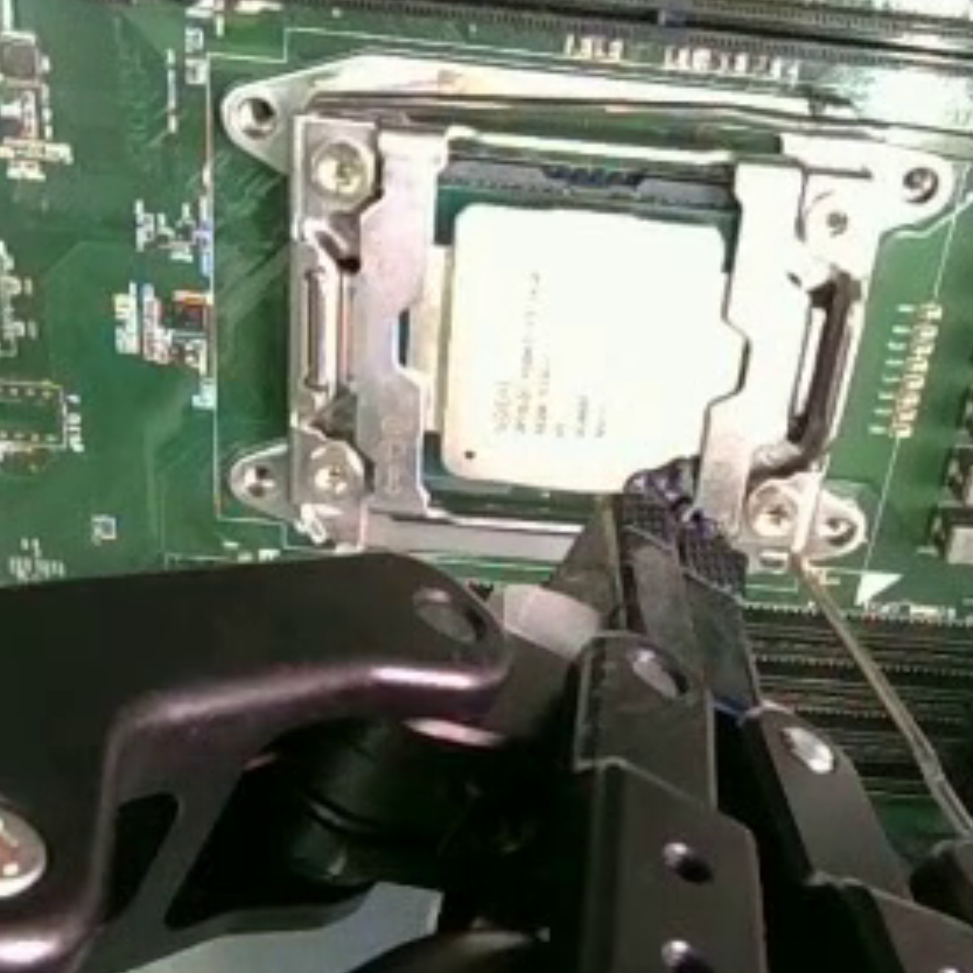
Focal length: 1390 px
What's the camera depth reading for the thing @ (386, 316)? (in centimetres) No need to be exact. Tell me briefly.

The thing @ (386, 316) sits about 20 cm away.

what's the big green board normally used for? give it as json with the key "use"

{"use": "connecting a computer's main parts so they can work together"}

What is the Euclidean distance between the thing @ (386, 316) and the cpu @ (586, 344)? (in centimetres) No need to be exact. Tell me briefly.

Roughly 3 cm in a straight line.

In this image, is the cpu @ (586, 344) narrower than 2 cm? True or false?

false

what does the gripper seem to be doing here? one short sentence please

it seems to be putting a cpu into its socket or taking it out.

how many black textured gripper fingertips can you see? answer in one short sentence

there are two black textured fingertips.

